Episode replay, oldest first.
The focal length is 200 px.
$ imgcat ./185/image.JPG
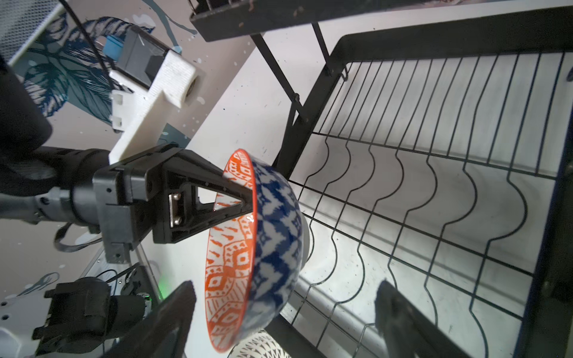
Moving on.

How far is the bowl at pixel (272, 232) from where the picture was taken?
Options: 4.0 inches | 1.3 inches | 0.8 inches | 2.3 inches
4.0 inches

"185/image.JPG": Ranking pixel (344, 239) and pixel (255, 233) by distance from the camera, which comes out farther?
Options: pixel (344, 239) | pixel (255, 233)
pixel (344, 239)

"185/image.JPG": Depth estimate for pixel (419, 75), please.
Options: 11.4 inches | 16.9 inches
11.4 inches

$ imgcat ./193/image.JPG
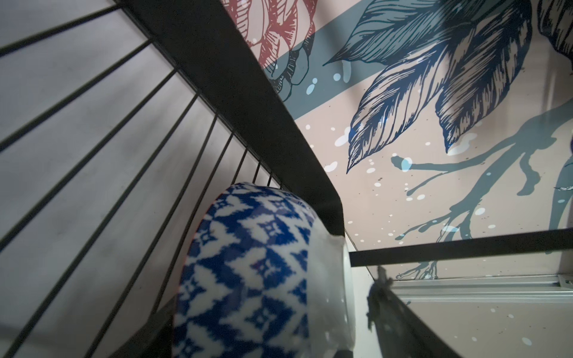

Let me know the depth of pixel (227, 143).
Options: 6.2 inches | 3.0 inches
6.2 inches

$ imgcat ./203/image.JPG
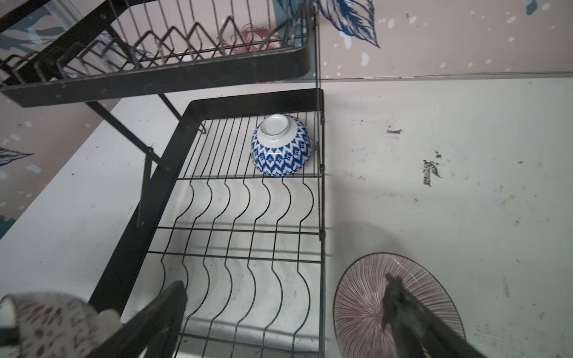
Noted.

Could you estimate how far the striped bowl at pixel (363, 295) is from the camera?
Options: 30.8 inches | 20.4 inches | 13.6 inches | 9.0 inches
9.0 inches

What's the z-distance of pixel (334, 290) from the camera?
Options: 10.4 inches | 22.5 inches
10.4 inches

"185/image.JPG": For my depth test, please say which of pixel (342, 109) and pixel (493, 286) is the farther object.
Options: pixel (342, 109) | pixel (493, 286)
pixel (342, 109)

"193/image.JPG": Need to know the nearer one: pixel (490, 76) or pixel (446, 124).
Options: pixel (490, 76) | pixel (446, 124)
pixel (490, 76)

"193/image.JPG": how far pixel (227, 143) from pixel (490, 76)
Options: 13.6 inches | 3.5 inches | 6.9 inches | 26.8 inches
13.6 inches

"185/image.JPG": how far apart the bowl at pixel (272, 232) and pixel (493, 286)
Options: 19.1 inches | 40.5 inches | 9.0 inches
9.0 inches

